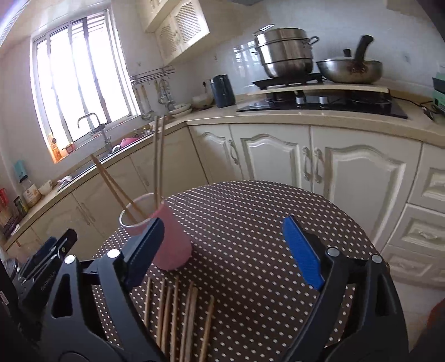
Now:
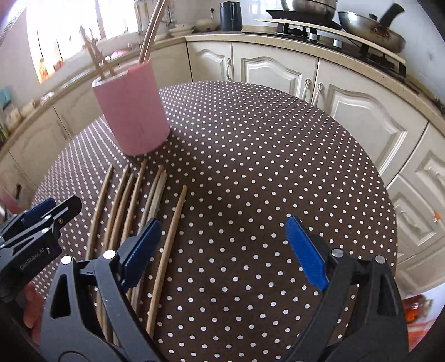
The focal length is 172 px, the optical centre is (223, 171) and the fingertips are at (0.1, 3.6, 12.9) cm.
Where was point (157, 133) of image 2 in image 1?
[182, 251]
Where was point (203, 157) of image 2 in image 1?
[222, 271]
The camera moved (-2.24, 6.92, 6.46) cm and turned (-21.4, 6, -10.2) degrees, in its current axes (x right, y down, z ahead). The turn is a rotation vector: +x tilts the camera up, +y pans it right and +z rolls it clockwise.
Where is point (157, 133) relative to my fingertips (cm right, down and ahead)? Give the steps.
Match in image 1: (182, 251)
Lens distortion: too large to triangulate
Estimated depth ≈ 20.8 cm
Right of the camera ≈ -8.7 cm
Down from the camera ≈ -5.0 cm
From the fingertips = (right, down, depth) − fingertips = (-8.7, -5.0, 20.8) − (0.1, 3.6, 12.9) = (-8.8, -8.6, 7.9) cm
Would closing now pinch that exact spot? no
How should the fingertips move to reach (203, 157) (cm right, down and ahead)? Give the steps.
Match in image 1: (222, 271)
Lens distortion: too large to triangulate
Estimated depth ≈ 19.9 cm
Right of the camera = (x − centre x) × depth / focal length = (203 − 223) × 19.9 / 172 = -2.3 cm
Down from the camera = (y − centre y) × depth / focal length = (157 − 171) × 19.9 / 172 = -1.6 cm
From the fingertips = (right, down, depth) − fingertips = (-2.3, -1.6, 19.9) − (0.1, 3.6, 12.9) = (-2.4, -5.2, 7.0) cm
Would closing now pinch that exact spot? no
